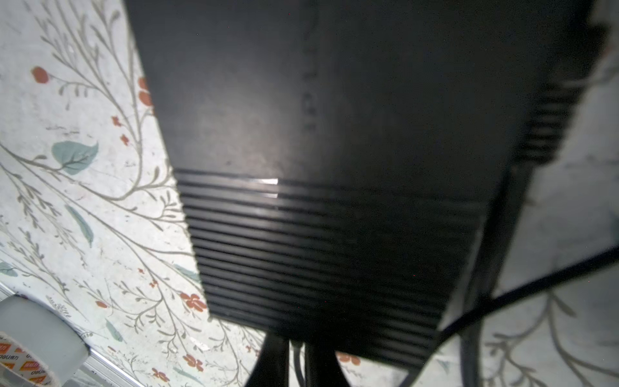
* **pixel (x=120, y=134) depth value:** 8 centimeters.
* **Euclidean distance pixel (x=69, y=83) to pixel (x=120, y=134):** 2 centimeters.
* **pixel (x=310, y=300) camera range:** 6 centimeters.
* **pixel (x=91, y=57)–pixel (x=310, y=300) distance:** 10 centimeters.
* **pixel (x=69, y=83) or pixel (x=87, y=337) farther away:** Pixel (x=87, y=337).
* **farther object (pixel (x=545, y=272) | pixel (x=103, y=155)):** Pixel (x=103, y=155).
